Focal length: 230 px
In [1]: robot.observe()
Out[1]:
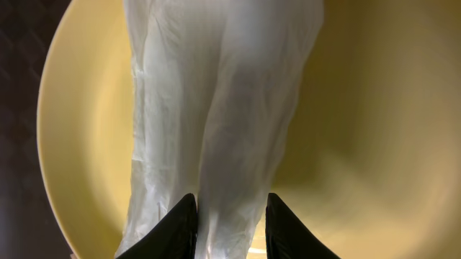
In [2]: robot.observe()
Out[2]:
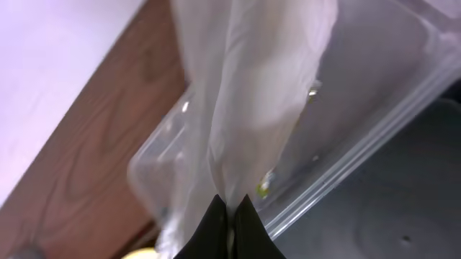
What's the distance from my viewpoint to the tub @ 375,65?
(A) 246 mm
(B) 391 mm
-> (A) 246 mm
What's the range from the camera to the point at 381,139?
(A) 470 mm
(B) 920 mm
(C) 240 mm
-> (C) 240 mm
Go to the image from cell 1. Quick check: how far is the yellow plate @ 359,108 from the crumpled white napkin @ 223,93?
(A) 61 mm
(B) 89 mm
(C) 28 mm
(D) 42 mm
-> (A) 61 mm
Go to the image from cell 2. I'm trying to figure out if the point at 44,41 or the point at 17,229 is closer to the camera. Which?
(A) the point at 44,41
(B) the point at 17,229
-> (A) the point at 44,41
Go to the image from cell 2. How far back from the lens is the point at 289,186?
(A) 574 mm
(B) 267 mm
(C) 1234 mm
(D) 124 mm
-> (B) 267 mm
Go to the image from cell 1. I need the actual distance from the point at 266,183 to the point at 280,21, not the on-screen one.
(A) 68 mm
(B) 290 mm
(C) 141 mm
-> (A) 68 mm
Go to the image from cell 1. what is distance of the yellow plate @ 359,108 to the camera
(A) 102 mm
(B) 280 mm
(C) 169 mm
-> (A) 102 mm
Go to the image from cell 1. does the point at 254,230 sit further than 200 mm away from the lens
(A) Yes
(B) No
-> (B) No
